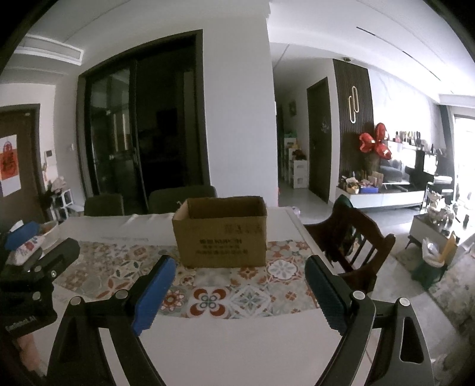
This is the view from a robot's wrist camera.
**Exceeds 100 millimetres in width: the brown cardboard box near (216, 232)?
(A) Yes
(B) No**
(A) Yes

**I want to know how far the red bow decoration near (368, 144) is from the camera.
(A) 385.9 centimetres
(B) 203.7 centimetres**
(B) 203.7 centimetres

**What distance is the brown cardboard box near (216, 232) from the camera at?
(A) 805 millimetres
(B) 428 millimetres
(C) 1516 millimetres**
(B) 428 millimetres

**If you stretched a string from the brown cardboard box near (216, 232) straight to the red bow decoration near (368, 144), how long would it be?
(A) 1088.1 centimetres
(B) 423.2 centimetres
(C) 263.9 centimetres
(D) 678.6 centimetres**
(C) 263.9 centimetres

